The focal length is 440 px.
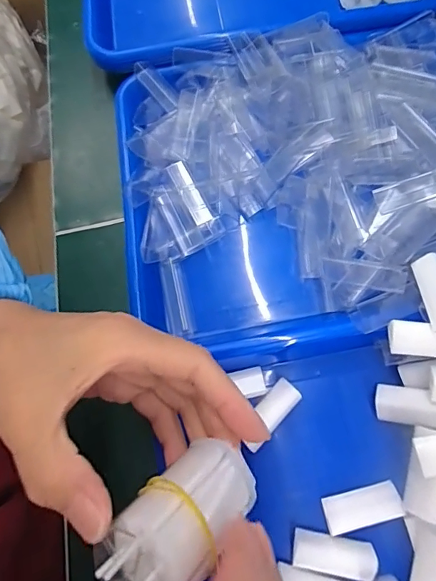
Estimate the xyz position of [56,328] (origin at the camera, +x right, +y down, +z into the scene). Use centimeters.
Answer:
(-7.9, 1.5, 23.0)

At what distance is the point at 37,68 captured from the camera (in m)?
0.671

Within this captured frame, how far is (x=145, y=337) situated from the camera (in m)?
0.228

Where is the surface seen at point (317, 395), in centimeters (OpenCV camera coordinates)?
(6.9, 6.6, 31.7)

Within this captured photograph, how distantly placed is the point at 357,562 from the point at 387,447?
0.062m

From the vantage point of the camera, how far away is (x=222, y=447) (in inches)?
9.04

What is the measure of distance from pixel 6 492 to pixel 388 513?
21.9 centimetres

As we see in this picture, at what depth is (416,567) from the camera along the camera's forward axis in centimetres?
27.4

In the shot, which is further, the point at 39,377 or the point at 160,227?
the point at 160,227

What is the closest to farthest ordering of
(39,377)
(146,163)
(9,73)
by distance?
(39,377)
(146,163)
(9,73)

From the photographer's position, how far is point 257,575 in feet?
0.602

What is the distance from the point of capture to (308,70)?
0.314 meters

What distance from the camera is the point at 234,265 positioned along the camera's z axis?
340 millimetres

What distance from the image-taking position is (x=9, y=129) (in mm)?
520

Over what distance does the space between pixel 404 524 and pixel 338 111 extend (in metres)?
0.274

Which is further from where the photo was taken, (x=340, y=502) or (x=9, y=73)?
(x=9, y=73)

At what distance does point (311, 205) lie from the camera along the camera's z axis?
320mm

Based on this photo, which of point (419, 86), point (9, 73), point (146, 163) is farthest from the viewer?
point (9, 73)

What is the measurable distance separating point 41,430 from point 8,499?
0.105m

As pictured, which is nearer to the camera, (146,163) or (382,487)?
(382,487)

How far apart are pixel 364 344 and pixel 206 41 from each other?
0.269 meters

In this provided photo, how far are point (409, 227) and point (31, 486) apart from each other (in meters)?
0.259

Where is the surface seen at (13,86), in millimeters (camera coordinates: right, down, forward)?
(-268, -269, 540)
